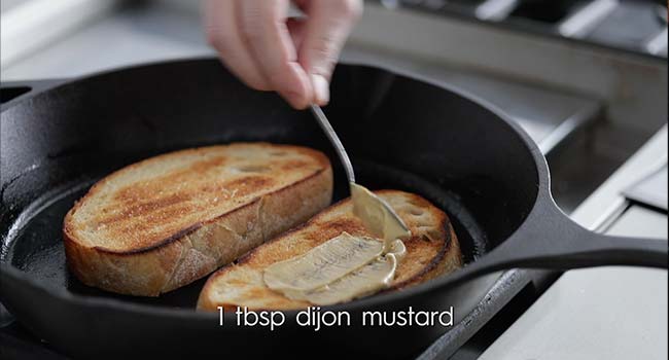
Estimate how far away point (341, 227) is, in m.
0.61
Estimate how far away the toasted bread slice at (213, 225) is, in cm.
65.3
